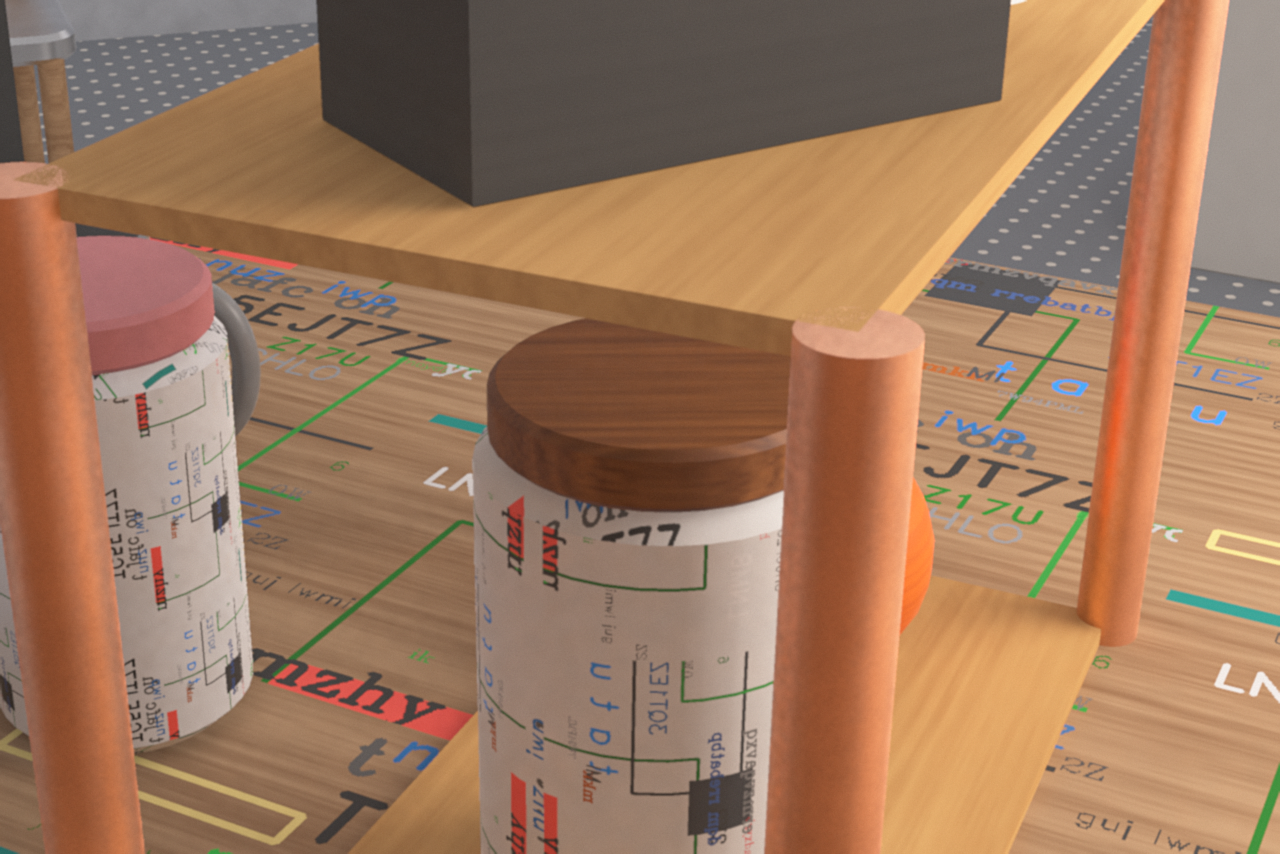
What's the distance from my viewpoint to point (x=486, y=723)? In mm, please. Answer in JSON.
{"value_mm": 479}
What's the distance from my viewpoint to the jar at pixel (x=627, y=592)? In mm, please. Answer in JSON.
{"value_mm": 433}
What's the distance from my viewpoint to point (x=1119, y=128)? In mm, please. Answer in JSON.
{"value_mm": 3403}
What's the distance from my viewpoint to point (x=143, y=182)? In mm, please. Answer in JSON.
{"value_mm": 359}
